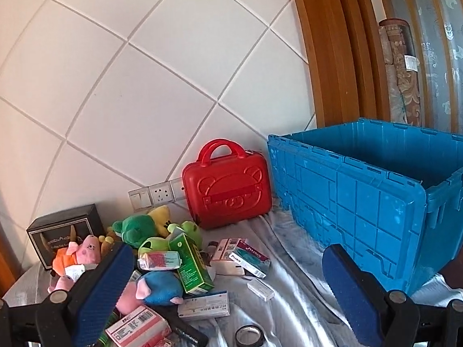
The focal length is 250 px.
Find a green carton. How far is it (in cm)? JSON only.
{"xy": [191, 264], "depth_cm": 56.8}
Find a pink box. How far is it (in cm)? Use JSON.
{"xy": [138, 332], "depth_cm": 41.1}
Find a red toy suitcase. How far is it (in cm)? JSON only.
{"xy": [227, 185], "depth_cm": 84.0}
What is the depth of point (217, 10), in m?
0.846
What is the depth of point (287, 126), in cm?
107.2
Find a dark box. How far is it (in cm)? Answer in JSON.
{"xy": [65, 232], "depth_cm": 71.5}
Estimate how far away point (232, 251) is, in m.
0.652
